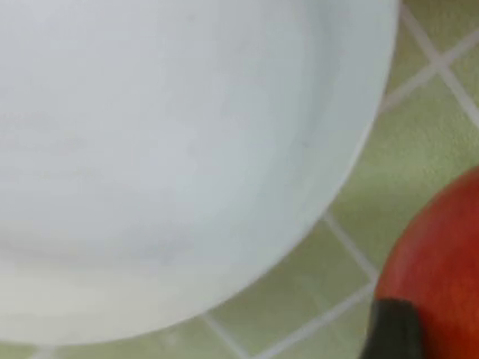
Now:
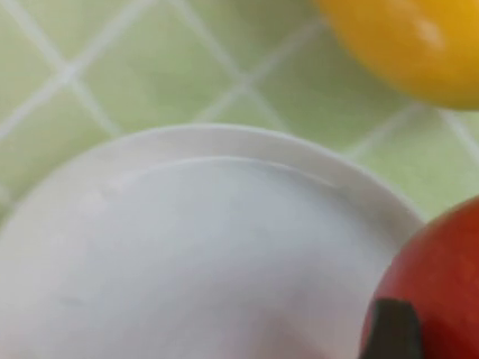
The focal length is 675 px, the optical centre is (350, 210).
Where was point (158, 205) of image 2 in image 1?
out of view
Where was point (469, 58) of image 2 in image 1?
out of view
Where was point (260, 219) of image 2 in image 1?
out of view
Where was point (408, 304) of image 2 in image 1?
on the gripper
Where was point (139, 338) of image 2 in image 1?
out of view
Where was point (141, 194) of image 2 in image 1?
out of view
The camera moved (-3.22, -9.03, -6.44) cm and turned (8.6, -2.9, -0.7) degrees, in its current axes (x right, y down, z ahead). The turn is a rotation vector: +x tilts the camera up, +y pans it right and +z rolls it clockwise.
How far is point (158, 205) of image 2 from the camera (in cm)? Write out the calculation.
Same point in image 1: out of view, so can't triangulate
Depth ≈ 25.0 cm
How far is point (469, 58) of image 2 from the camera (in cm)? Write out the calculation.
Same point in image 1: out of view, so can't triangulate
Depth ≈ 18.6 cm
